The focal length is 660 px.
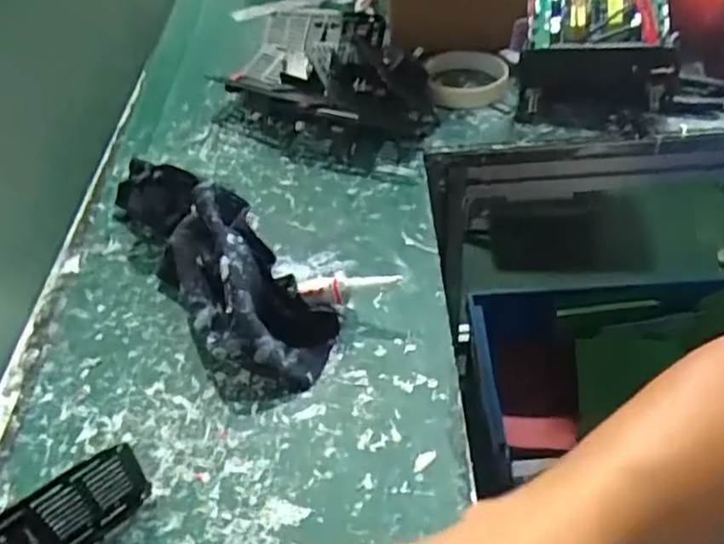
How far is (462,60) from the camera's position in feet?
2.18

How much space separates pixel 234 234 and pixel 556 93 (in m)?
0.34

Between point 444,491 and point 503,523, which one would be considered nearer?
point 503,523

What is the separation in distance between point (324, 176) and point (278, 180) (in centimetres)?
3.9

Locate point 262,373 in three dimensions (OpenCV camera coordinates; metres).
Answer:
(-0.061, 0.062, 0.407)

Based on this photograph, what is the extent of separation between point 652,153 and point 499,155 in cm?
13.7

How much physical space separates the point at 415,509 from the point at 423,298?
15.4 centimetres

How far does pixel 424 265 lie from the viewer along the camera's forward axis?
48.4 centimetres

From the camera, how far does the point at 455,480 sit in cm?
36.2

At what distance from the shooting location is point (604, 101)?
609mm

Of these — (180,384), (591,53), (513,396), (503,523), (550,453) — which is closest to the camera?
(503,523)

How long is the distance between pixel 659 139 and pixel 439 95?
198 millimetres

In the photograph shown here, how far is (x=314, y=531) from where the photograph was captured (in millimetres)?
343

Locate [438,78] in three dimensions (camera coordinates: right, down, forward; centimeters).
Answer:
(7.2, -18.4, 63.1)

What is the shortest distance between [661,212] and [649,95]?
1.23 m

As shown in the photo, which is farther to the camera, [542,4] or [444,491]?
[542,4]

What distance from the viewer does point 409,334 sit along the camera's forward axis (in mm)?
436

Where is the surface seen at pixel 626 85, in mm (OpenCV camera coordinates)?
(232, -163, 583)

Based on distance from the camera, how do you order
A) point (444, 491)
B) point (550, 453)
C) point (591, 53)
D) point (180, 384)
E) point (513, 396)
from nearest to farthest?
1. point (444, 491)
2. point (180, 384)
3. point (591, 53)
4. point (550, 453)
5. point (513, 396)

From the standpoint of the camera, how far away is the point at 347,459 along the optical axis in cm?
37.3

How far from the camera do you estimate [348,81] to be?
1.960ft

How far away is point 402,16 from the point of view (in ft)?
2.64

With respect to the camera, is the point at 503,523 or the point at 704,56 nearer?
the point at 503,523
